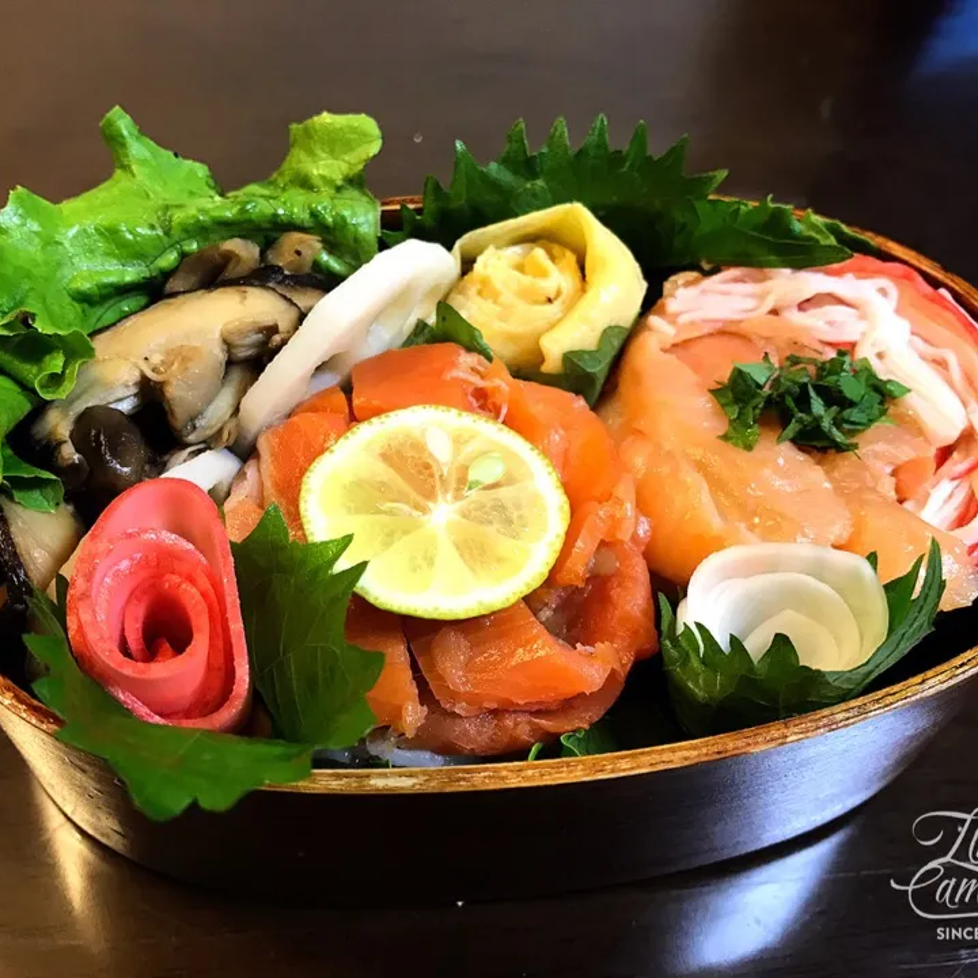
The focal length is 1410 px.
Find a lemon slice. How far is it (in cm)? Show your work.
Position in the image: (438, 511)
Edges: (302, 481), (563, 538)
Apparent size = √((563 − 302)² + (538 − 481)²) = 267 px
Real size ≈ 3.8 cm
Distance = focal length × real size / apparent size = 1410 × 3.8 / 267 = 20.1 cm
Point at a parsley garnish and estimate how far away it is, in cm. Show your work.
Position in the image: (806, 401)
Edges: (719, 404), (908, 391)
Apparent size = √((908 − 719)² + (404 − 391)²) = 189 px
Real size ≈ 3.0 cm
Distance = focal length × real size / apparent size = 1410 × 3.0 / 189 = 22.4 cm
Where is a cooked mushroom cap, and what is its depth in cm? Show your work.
Position in the image: (171, 357)
Edges: (33, 428), (288, 300)
Apparent size = √((288 − 33)² + (428 − 300)²) = 285 px
Real size ≈ 4.4 cm
Distance = focal length × real size / apparent size = 1410 × 4.4 / 285 = 21.8 cm
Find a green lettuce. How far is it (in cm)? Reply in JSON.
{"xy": [78, 300], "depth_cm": 22.6}
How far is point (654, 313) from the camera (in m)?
0.24
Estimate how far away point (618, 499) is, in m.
0.21
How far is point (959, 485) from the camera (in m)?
0.23
